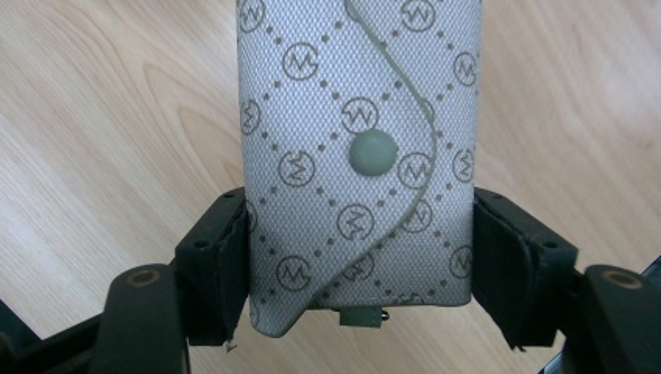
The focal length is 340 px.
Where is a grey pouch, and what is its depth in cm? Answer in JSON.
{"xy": [359, 141], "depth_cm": 7.7}
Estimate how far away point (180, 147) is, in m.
0.187
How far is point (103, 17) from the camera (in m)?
0.180
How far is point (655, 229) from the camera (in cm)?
22.8
